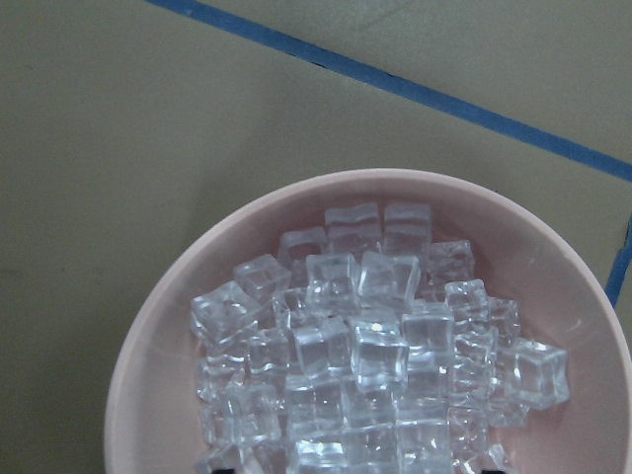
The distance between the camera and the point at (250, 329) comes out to 21.3 centimeters.
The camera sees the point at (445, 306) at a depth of 21.0 centimeters.
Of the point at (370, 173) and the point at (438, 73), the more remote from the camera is the point at (438, 73).
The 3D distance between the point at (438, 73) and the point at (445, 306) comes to 13.7 centimeters.
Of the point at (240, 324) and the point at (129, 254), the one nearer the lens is the point at (240, 324).
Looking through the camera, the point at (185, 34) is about 25.3 centimeters away.
